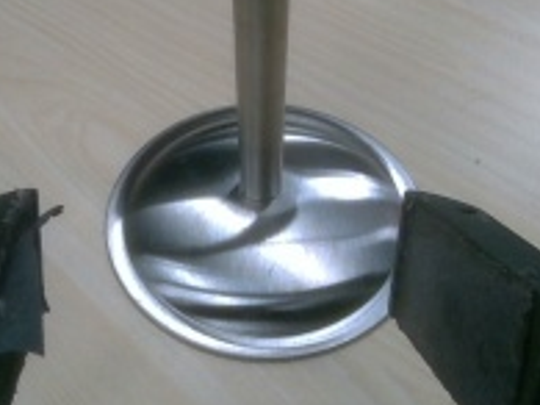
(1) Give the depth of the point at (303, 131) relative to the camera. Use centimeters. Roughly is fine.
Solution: Roughly 32 cm.
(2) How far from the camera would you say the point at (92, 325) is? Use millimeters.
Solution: That's 253 mm.
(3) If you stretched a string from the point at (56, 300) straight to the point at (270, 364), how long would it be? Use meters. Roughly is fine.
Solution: Straight line: 0.10 m.
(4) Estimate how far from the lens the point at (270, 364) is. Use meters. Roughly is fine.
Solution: 0.25 m.
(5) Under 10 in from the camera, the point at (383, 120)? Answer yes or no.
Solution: No.
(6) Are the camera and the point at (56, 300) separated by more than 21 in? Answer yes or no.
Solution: No.
